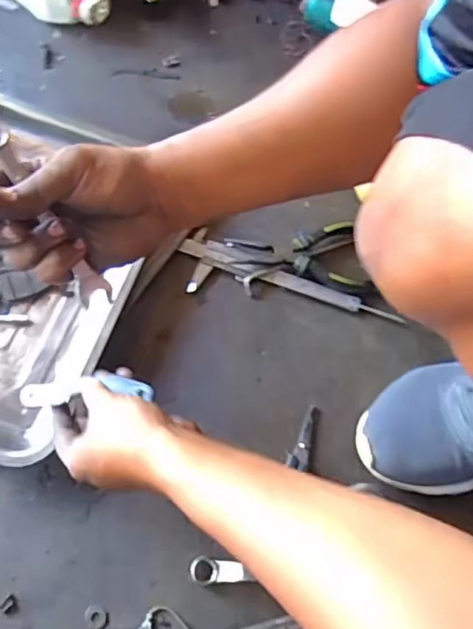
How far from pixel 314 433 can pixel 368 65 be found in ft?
1.082

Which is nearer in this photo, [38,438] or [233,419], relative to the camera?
[38,438]

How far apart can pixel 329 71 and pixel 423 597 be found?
0.970 feet

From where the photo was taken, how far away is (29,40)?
0.663 m

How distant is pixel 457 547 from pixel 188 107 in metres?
0.530

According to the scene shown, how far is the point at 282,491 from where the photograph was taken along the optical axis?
32.7cm

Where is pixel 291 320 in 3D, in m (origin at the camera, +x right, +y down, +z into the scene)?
(0.052, 0.004, 0.593)

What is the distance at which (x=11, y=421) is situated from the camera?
510 mm

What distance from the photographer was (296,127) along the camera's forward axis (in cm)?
36.7

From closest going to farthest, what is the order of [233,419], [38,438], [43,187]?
[43,187] → [38,438] → [233,419]

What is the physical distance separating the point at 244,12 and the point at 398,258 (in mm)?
594

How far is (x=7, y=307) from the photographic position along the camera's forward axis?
0.545 metres

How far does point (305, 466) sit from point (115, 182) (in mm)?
325

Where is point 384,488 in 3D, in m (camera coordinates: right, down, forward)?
(0.125, 0.152, 0.529)

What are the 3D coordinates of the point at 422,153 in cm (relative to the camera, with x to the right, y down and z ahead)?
(6.9, -6.2, 22.5)

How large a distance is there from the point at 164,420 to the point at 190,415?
6.39 inches

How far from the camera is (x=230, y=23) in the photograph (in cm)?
70.5

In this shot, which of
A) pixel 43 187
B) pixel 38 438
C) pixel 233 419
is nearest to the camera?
pixel 43 187

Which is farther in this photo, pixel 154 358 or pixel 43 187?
pixel 154 358

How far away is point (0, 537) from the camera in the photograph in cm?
48.3

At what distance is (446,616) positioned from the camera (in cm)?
25.9

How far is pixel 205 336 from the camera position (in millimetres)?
578
